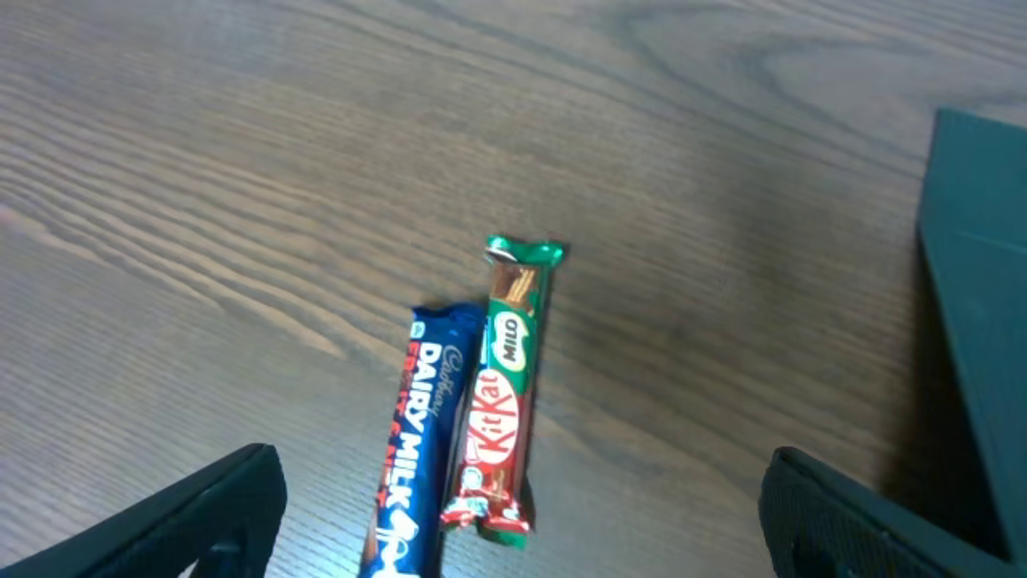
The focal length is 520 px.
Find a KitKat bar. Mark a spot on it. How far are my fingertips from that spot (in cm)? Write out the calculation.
Where the fingertips would meet: at (511, 474), depth ≈ 9.5 cm
KitKat bar: at (483, 504), depth ≈ 22.8 cm
Forward = object depth - fingertip depth = 22.8 - 9.5 = 13.3 cm
Right of the fingertips ≈ -1.4 cm
Down from the fingertips ≈ 6.0 cm
Total distance = sqrt(forward^2 + right^2 + down^2) = sqrt(13.3^2 + (-1.4)^2 + 6.0^2) = 14.7 cm
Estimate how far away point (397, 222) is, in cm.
29.1
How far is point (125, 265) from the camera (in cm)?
29.3
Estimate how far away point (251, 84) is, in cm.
32.9
